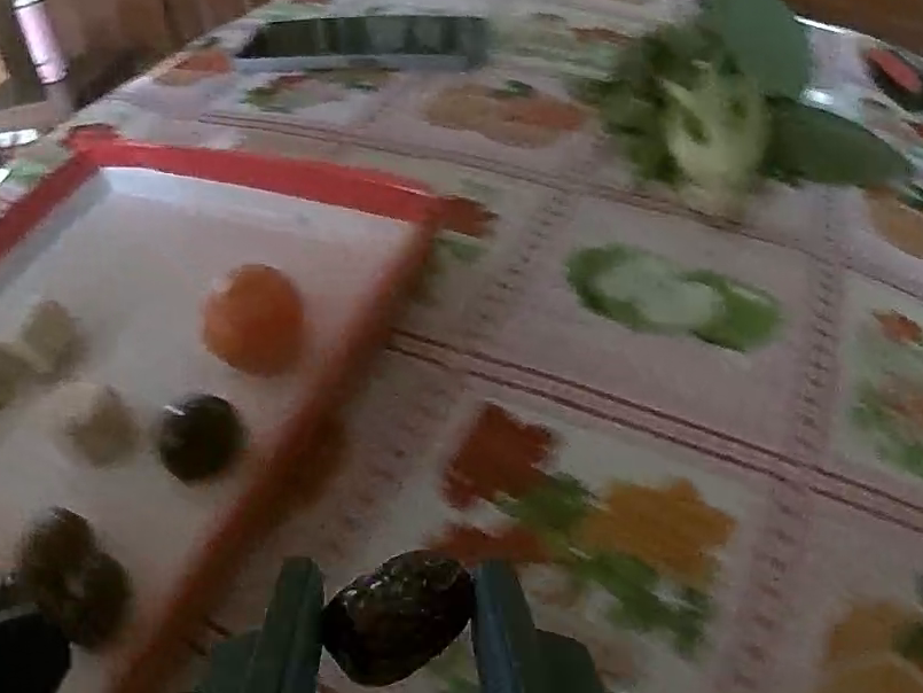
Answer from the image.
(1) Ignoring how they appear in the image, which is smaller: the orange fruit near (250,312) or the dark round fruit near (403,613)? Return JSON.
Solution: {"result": "dark round fruit"}
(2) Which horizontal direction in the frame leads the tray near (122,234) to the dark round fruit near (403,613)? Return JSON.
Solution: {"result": "right"}
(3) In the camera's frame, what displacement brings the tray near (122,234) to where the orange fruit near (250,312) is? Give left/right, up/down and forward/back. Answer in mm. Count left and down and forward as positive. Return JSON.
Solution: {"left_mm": -81, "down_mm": 49, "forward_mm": -86}
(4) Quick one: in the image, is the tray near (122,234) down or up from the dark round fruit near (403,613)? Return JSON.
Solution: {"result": "up"}
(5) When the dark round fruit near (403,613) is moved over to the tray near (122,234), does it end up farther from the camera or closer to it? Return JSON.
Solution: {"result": "farther"}
